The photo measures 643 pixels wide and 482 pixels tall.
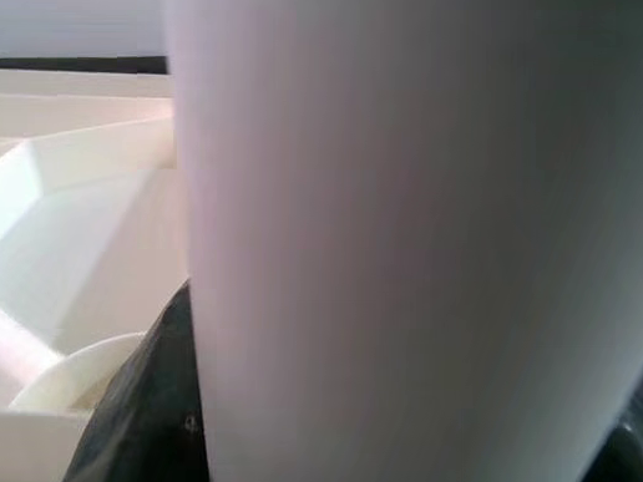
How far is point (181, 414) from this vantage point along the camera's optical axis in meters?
0.06

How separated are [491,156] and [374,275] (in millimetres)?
16

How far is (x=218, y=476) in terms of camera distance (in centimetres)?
6.3

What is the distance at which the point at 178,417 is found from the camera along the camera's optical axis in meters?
0.06

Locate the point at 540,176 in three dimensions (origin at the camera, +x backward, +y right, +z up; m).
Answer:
(-0.044, 0.019, 0.006)

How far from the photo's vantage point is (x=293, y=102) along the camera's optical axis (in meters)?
0.04

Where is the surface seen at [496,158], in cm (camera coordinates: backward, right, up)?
(-4.3, 1.5, 0.7)

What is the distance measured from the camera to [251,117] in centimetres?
4.8

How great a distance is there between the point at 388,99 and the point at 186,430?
0.146 ft

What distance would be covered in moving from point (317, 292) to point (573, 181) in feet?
0.09

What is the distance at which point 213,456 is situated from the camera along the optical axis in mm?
63

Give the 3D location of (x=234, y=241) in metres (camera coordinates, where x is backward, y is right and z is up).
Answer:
(-0.056, -0.010, 0.000)

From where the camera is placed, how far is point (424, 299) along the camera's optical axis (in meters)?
0.05

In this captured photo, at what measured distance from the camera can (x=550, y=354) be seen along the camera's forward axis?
56mm

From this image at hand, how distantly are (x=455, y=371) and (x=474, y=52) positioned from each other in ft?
0.10

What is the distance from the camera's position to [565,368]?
5.8 cm
